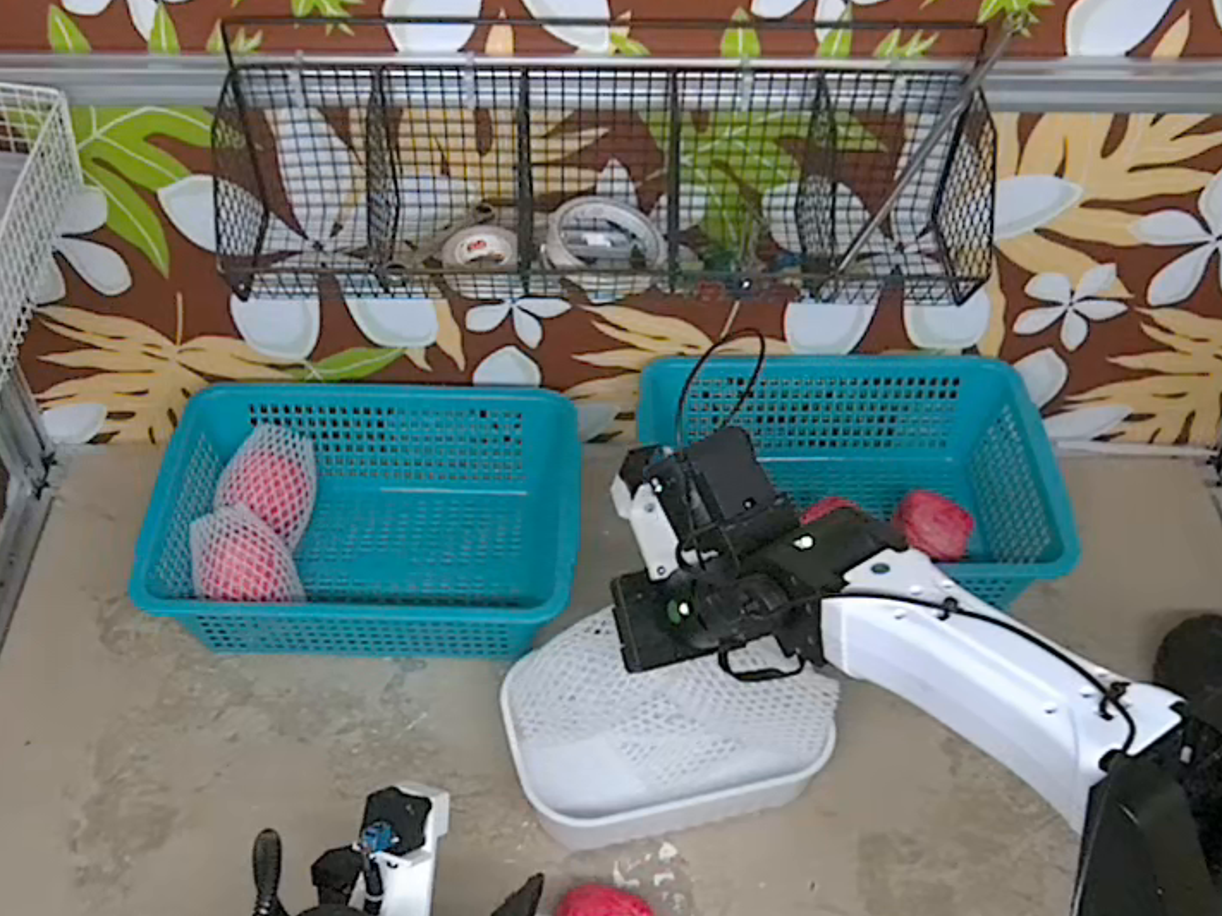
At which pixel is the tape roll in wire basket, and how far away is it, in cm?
(470, 248), 98.0 cm
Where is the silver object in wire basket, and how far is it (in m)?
(605, 236), 0.987 m
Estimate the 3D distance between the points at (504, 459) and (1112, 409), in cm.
60.0
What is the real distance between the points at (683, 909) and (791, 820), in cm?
11.3
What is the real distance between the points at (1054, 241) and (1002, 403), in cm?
15.0
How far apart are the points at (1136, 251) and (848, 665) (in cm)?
64.4
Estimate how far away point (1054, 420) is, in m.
1.253
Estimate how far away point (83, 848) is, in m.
0.967
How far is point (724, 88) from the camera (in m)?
0.940
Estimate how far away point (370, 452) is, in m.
1.174
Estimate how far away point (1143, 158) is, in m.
1.023
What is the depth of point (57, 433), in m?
1.259
